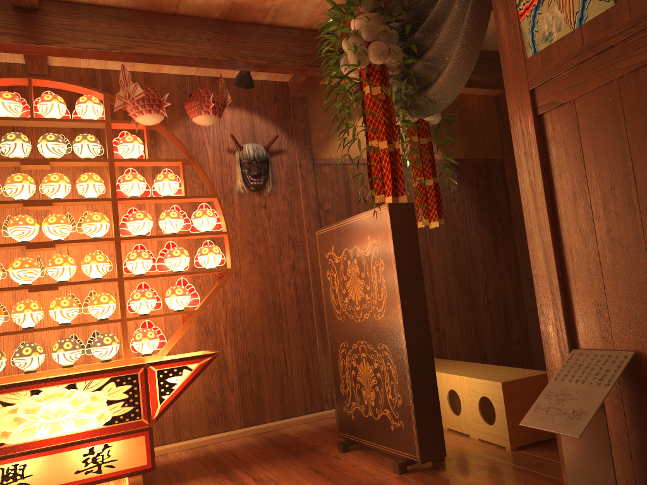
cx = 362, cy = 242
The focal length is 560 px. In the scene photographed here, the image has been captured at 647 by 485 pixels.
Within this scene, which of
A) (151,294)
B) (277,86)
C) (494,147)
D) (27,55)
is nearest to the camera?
(151,294)

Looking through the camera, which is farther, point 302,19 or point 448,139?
point 448,139

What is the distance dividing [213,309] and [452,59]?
7.62ft

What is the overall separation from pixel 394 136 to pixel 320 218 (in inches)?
61.8

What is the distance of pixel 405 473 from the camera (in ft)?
8.42

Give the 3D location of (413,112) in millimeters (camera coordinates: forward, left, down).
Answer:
(2890, -264, -675)

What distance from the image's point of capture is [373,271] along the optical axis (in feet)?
9.07

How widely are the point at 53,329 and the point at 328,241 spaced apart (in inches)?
58.6

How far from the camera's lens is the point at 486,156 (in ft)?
16.6

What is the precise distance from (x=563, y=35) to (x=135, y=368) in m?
2.49

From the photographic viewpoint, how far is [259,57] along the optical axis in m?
3.34

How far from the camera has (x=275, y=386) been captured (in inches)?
155

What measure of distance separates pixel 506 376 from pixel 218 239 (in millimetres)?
2144

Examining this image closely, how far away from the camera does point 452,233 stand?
4790 millimetres

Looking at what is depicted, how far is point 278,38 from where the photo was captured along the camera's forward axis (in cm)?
342

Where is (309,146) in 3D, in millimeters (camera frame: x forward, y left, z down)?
(4298, 405, -737)

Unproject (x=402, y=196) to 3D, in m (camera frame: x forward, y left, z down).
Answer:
(2.83, -0.20, -0.23)

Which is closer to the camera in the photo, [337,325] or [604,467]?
[604,467]

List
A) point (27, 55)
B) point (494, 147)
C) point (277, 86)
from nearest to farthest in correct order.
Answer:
point (27, 55) < point (277, 86) < point (494, 147)

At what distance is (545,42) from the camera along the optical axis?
6.43ft

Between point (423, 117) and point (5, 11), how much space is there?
2157 millimetres

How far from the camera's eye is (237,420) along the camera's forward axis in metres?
3.79
